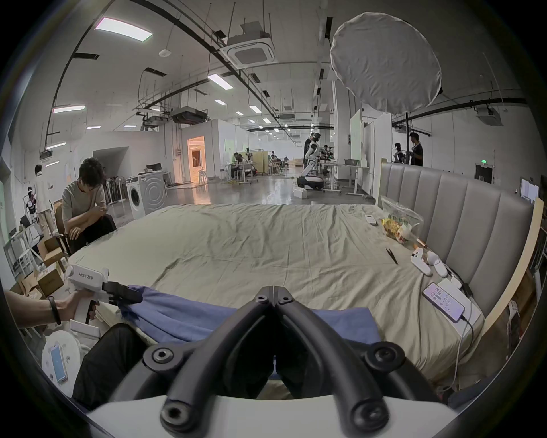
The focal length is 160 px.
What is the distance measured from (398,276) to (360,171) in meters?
4.399

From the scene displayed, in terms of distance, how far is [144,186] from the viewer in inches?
84.89

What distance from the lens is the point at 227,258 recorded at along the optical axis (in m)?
0.581

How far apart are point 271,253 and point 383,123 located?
3.155m

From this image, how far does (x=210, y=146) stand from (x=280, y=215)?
7.234 metres

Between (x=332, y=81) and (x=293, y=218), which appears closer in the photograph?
(x=293, y=218)

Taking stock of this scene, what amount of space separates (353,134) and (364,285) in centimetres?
461.9

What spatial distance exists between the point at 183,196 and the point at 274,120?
18.467ft

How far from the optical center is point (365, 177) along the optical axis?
143.45 inches

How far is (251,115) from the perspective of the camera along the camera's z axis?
274.16 inches

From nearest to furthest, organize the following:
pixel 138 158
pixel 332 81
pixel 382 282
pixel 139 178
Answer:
pixel 382 282 < pixel 139 178 < pixel 332 81 < pixel 138 158

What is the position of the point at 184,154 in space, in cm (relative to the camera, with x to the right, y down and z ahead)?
(-440.6, -317.7, 684.5)

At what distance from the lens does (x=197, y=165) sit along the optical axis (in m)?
7.135

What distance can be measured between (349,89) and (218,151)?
6.841 metres

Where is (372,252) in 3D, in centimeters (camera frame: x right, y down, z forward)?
(39.7, 13.3, 56.5)

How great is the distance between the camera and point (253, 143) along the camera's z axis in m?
7.355

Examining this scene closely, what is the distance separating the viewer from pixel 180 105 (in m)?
5.595

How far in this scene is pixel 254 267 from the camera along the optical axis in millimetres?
531

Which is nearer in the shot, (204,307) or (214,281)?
(204,307)

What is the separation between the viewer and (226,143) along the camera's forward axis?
22.936 feet

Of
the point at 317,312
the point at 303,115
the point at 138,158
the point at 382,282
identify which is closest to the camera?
the point at 317,312

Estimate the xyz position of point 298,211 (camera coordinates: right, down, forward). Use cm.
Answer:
(16.5, -5.1, 106.9)

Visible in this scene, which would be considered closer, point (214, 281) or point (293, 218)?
point (214, 281)
